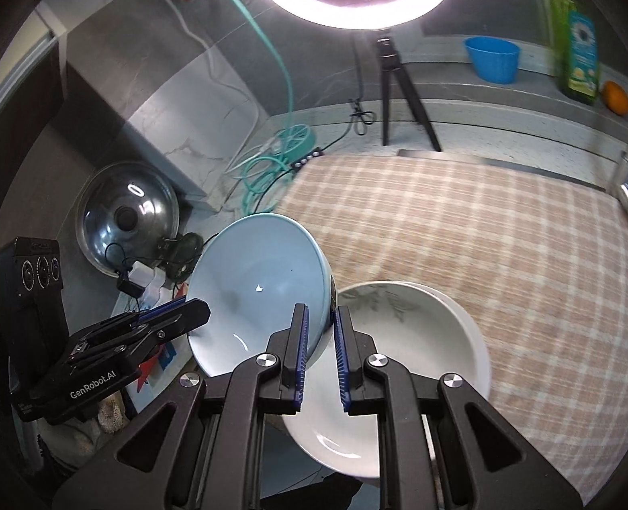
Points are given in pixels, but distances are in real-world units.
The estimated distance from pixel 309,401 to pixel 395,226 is 22.7 cm.
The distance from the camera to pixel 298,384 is 7.1 cm.
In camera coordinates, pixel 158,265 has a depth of 57.1 cm.
